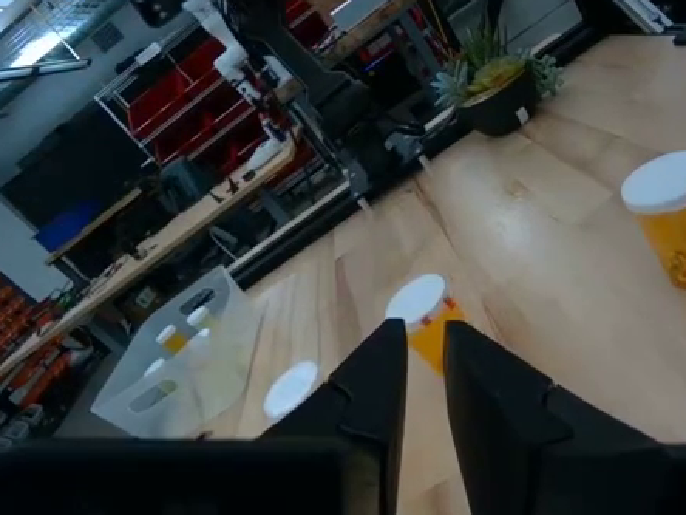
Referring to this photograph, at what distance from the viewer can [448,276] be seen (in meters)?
0.444

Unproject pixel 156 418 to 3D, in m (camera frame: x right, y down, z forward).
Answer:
(-0.195, 0.169, 0.543)

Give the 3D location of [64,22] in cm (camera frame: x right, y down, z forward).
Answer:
(-233.9, -198.1, 442.4)

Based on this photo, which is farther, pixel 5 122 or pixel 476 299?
pixel 5 122

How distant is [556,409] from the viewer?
6.4 centimetres

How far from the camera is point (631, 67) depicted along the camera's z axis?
539 millimetres

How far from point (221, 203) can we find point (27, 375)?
2419mm

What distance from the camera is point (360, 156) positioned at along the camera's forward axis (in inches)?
28.70

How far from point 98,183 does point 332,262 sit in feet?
14.768

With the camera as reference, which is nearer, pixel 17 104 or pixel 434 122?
pixel 434 122

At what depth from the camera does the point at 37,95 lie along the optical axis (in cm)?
449.1

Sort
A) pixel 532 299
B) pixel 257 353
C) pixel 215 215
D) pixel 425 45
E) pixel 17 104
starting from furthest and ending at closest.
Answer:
pixel 17 104 → pixel 425 45 → pixel 215 215 → pixel 257 353 → pixel 532 299

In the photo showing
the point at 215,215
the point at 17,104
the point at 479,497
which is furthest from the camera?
the point at 17,104

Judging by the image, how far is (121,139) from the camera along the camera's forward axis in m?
4.526

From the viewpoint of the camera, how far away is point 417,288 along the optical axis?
0.319 meters

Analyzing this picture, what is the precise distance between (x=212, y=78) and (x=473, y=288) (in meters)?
3.580

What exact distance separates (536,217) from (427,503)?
263mm

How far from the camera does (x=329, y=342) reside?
490mm

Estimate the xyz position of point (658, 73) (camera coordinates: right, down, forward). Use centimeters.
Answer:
(32.8, -19.1, 48.9)

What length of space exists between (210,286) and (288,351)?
196 millimetres

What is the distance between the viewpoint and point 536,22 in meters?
0.712

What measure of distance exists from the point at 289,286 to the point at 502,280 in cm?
36.6

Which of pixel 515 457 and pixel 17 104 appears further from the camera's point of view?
pixel 17 104
